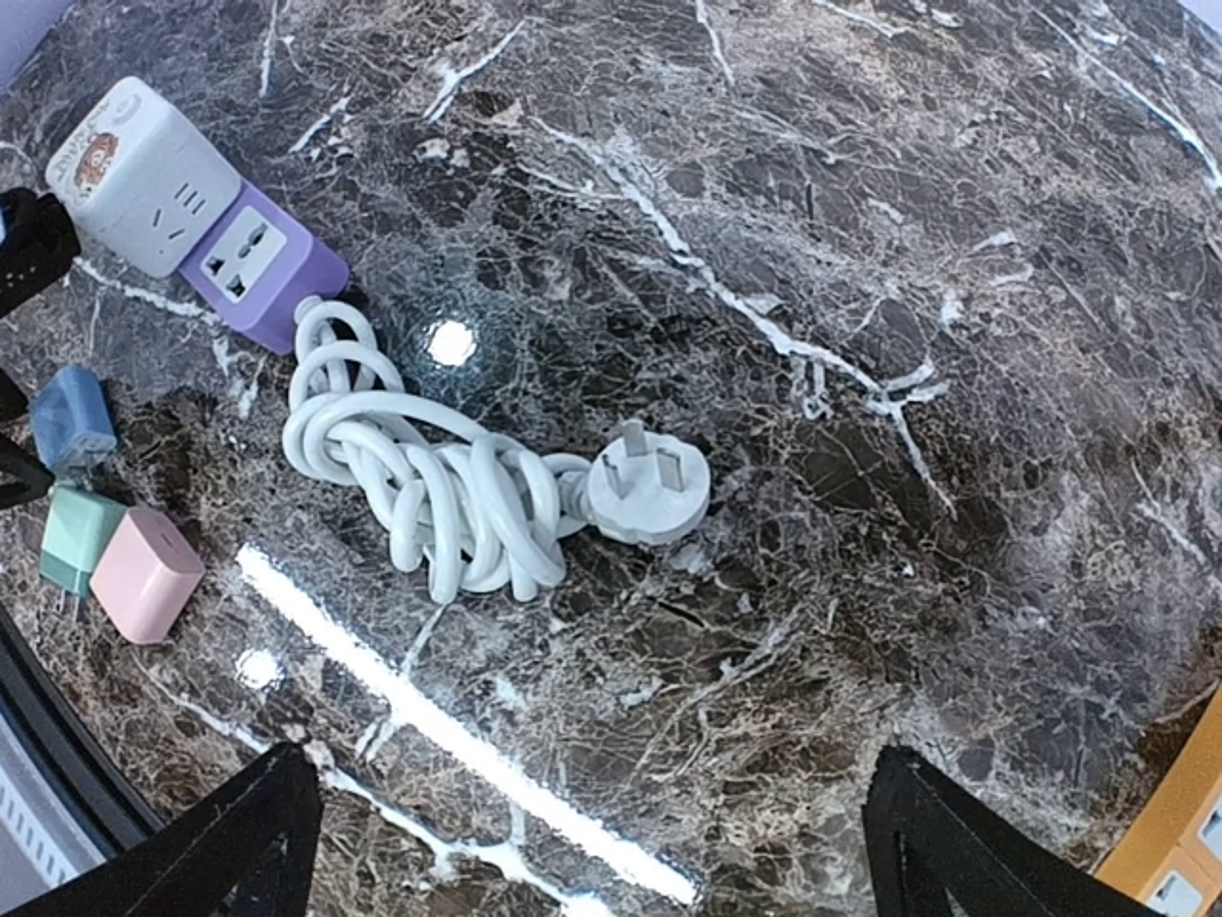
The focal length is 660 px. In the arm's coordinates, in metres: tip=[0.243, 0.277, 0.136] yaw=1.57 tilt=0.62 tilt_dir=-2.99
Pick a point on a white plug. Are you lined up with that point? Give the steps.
White plug: at (138, 176)
Going straight down, the gripper lands at: (636, 672)
Gap right in the picture ≈ -0.170 m
Gap up in the picture ≈ 0.169 m
Picture right, in the arm's axes = (cos(yaw), sin(yaw)) = (cos(1.57), sin(1.57)) = (0.001, 1.000)
Picture up, in the arm's axes = (-sin(yaw), cos(yaw)) = (-1.000, 0.001)
Move = gap right × picture right + gap up × picture up = -0.170 × (0.001, 1.000) + 0.169 × (-1.000, 0.001) = (-0.169, -0.170) m
Goal = tip + move = (0.243, 0.277) + (-0.169, -0.170) = (0.074, 0.107) m
Length of the move = √((-0.169)² + (-0.170)²) = 0.240 m
Lined up (within 0.02 m)? 0.240 ≥ 0.02, so no
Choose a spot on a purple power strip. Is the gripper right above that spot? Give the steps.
Purple power strip: at (260, 262)
Going straight down, the gripper lands at: (636, 672)
Gap right in the picture ≈ -0.142 m
Gap up in the picture ≈ 0.152 m
Picture right, in the arm's axes = (cos(yaw), sin(yaw)) = (cos(1.57), sin(1.57)) = (0.001, 1.000)
Picture up, in the arm's axes = (-sin(yaw), cos(yaw)) = (-1.000, 0.001)
Move = gap right × picture right + gap up × picture up = -0.142 × (0.001, 1.000) + 0.152 × (-1.000, 0.001) = (-0.152, -0.142) m
Goal = tip + move = (0.243, 0.277) + (-0.152, -0.142) = (0.091, 0.135) m
Length of the move = √((-0.152)² + (-0.142)²) = 0.208 m
Lined up (within 0.02 m)? 0.208 ≥ 0.02, so no
